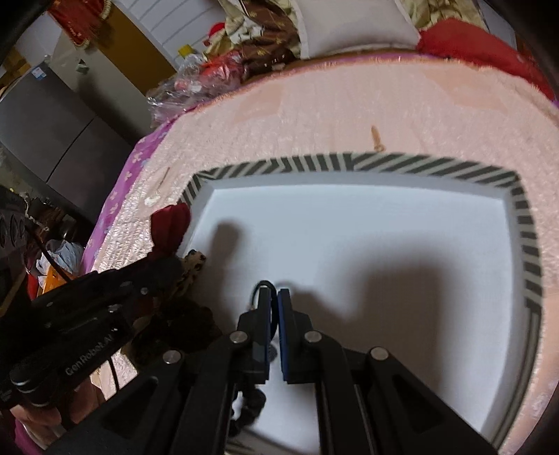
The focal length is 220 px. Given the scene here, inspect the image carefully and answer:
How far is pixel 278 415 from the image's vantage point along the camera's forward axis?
113 mm

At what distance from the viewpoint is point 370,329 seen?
0.386 feet

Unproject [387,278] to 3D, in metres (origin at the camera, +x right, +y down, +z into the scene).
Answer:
(0.079, 0.026, 0.127)

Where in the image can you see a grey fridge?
(52, 123)

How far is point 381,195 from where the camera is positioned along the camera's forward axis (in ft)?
0.502

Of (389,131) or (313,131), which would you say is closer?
(389,131)

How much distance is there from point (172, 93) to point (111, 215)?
21.19 inches

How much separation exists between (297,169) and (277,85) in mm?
317

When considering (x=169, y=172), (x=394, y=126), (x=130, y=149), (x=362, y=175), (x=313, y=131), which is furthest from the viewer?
(x=130, y=149)

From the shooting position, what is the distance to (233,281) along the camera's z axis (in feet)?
0.604

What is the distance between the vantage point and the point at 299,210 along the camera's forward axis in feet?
0.607

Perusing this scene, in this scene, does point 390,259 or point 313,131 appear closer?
point 390,259

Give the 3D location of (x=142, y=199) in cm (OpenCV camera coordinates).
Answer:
(-27.2, -8.5, 39.3)

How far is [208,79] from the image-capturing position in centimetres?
58.5

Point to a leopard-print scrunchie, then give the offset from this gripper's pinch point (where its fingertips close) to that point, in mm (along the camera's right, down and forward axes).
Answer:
(194, 260), offset (-78, -15, 78)

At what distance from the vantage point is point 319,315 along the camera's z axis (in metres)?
0.138

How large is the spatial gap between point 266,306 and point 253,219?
0.115 m

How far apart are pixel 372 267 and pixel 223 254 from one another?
0.447ft

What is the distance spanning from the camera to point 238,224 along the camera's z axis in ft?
0.698
